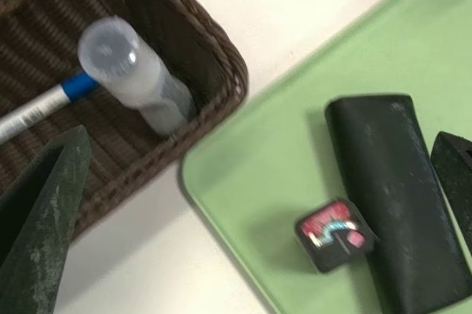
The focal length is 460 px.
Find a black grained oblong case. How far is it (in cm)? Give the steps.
Pixel: (416, 261)
Edges: (362, 96), (433, 311)
Apparent span = √((433 - 362)² + (311 - 96)²) = 226 px
Real span ≈ 17.1 cm
Depth = focal length × real span / apparent span = 460 × 17.1 / 226 = 34.8 cm
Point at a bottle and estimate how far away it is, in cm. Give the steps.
Pixel: (121, 61)
Edges: (115, 97), (157, 54)
Apparent span = √((157 - 115)² + (97 - 54)²) = 60 px
Real span ≈ 3.9 cm
Depth = focal length × real span / apparent span = 460 × 3.9 / 60 = 29.9 cm
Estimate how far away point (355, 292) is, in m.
0.375
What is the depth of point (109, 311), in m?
0.404
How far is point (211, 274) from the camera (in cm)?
39.9
